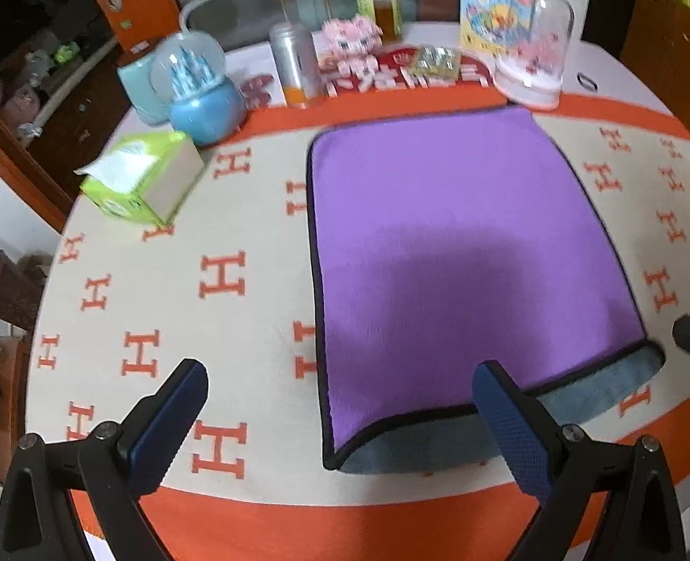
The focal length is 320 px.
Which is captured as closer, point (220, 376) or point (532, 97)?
point (220, 376)

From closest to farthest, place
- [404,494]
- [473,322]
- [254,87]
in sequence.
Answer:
1. [404,494]
2. [473,322]
3. [254,87]

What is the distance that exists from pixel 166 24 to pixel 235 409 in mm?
737

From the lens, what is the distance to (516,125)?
31.3 centimetres

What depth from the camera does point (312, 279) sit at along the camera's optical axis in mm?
259

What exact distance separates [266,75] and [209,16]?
28.1cm

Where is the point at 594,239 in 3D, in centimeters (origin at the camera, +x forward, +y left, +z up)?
(24.3, -24.2, 3.8)

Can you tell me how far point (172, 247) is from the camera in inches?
11.71

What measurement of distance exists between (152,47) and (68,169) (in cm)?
103.5

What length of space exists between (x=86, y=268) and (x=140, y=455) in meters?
0.366

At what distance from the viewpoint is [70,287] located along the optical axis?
0.297 metres

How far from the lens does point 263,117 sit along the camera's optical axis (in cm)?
37.8

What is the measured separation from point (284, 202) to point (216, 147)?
0.491 ft

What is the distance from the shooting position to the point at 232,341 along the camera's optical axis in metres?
0.246

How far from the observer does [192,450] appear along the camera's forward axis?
208mm

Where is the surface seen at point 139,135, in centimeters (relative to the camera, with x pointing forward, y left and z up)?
(30.3, 24.7, 17.4)

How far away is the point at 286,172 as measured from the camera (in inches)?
12.70

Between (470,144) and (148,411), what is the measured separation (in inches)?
13.89

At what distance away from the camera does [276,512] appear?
183 millimetres

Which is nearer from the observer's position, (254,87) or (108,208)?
(108,208)

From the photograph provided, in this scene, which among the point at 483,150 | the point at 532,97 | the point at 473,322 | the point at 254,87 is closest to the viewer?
the point at 473,322

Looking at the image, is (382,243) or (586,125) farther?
(586,125)

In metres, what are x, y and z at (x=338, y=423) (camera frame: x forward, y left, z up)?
(0.206, 0.004, -0.098)
